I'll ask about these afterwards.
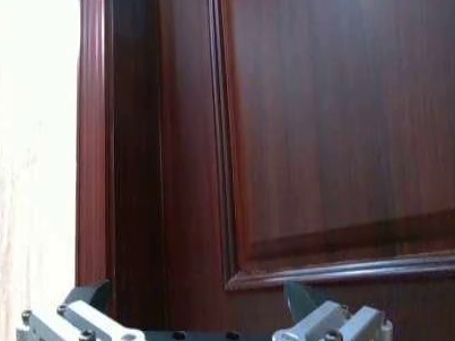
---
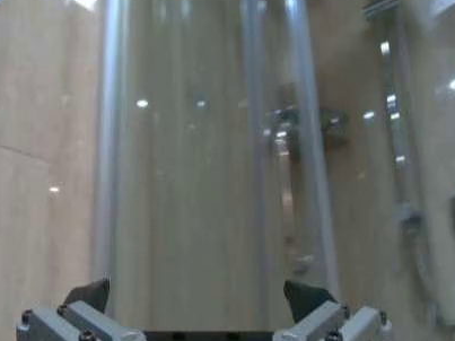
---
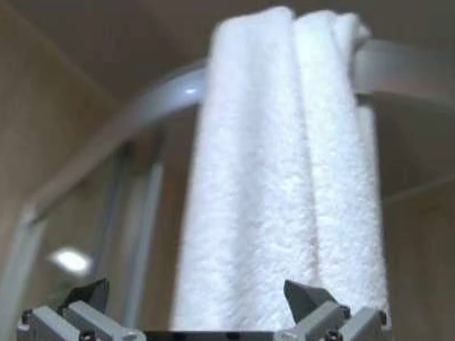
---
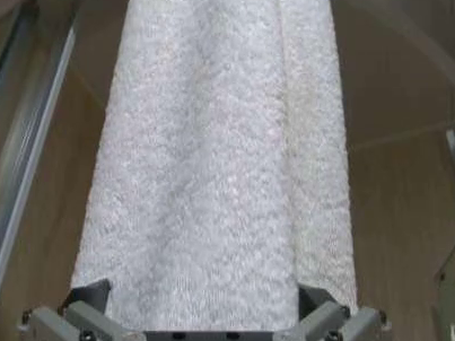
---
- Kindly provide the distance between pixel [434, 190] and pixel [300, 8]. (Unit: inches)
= 35.2
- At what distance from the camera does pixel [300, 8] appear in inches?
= 10.8
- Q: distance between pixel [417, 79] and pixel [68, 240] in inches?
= 35.8
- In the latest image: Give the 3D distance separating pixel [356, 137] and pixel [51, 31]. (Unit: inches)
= 34.9
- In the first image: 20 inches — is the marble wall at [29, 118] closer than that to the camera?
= No
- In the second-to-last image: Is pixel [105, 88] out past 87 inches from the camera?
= No
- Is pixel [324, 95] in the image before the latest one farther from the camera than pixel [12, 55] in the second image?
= No
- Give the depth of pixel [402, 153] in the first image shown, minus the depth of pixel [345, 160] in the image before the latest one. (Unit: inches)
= 3.2
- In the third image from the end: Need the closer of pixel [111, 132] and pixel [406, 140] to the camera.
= pixel [111, 132]
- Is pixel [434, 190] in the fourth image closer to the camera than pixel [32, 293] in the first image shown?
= No
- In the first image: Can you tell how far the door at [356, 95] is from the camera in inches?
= 17.6
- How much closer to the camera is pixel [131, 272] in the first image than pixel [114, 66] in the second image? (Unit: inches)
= 12.3
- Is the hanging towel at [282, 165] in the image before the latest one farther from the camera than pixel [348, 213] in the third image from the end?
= No
